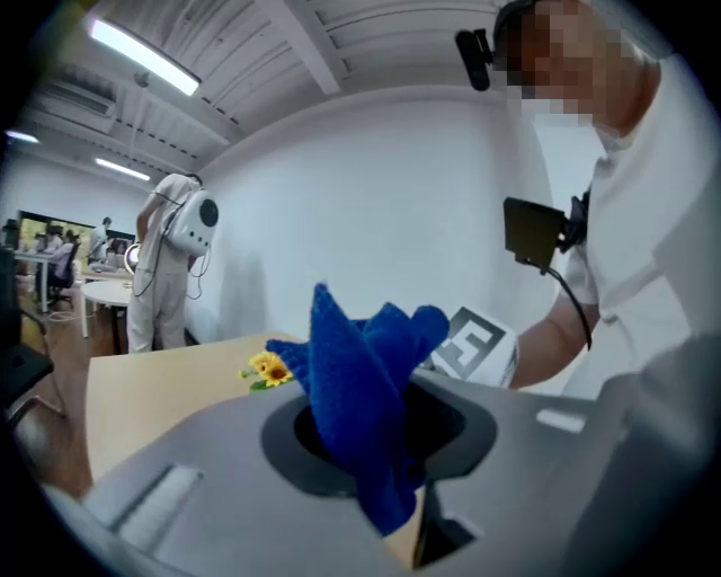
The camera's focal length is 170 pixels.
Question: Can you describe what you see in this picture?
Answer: A fisheye view of a bright indoor workspace shows fabric bunched up at a gripper, yellow flowers on a wooden table, a person in white close by on the right, and more people and desks in the background.

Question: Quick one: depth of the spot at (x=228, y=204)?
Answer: Approximately 133.8 centimeters.

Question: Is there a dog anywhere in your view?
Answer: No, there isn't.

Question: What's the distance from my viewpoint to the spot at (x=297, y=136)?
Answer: Approximately 108.3 centimeters.

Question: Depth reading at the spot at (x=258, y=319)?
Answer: Approximately 109.9 centimeters.

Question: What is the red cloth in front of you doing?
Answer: The cloth in front of you is blue, not red, and it is bunched up at the gripper.

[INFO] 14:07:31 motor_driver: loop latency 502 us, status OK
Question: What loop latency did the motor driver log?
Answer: 502 us

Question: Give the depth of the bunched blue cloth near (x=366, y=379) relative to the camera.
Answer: Approximately 6.1 centimeters.

